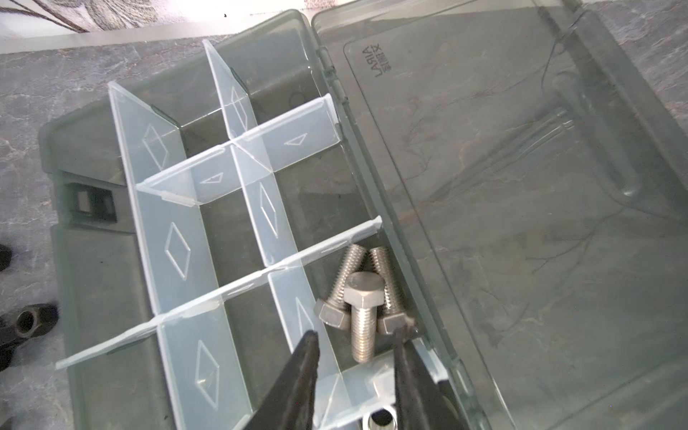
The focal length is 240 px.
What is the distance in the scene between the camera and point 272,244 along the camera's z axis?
0.457 ft

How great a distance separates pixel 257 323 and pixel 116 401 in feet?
0.39

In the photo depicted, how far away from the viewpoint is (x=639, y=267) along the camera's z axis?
0.526 ft

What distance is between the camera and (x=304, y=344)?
8.2cm

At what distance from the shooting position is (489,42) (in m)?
0.20

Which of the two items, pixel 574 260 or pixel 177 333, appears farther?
pixel 574 260

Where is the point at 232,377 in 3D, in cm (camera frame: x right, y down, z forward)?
(-7.8, 10.4, 15.7)

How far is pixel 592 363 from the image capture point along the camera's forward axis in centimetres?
15.4

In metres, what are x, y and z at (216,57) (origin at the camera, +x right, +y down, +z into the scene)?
(-0.090, -0.092, 0.159)

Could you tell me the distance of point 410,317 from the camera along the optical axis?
0.15 meters

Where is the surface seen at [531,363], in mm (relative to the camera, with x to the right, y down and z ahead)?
(115, 95, 157)

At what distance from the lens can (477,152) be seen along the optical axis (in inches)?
7.23

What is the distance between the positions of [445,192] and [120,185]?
25.9 cm

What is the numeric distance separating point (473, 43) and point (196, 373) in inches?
11.33

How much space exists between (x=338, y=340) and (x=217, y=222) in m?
0.12

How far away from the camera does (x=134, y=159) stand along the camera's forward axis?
5.83 inches

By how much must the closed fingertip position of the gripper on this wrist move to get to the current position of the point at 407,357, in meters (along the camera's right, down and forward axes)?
(0.018, -0.006, -0.018)

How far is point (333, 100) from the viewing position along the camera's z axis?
144 millimetres

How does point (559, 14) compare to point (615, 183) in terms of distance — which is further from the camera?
point (559, 14)

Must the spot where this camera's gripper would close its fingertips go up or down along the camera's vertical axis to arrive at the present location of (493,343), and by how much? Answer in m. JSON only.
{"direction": "down", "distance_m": 0.035}

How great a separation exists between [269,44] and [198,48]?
0.348ft

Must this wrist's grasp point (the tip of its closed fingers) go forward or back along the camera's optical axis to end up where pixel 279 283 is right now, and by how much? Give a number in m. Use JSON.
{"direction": "forward", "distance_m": 0.036}

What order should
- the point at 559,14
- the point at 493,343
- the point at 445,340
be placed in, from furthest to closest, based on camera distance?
the point at 559,14, the point at 493,343, the point at 445,340

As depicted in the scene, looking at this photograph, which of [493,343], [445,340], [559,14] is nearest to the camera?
[445,340]

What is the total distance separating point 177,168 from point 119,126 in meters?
0.05

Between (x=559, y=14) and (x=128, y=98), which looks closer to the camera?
(x=128, y=98)

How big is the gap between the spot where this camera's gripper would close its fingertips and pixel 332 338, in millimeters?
82
